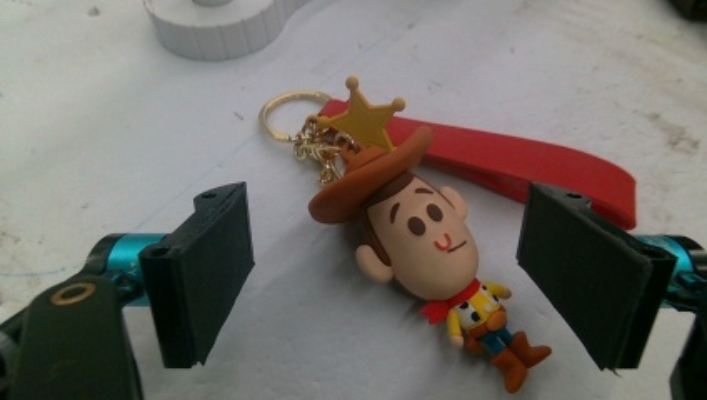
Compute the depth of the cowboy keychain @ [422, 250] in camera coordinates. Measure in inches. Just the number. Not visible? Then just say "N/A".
3.5
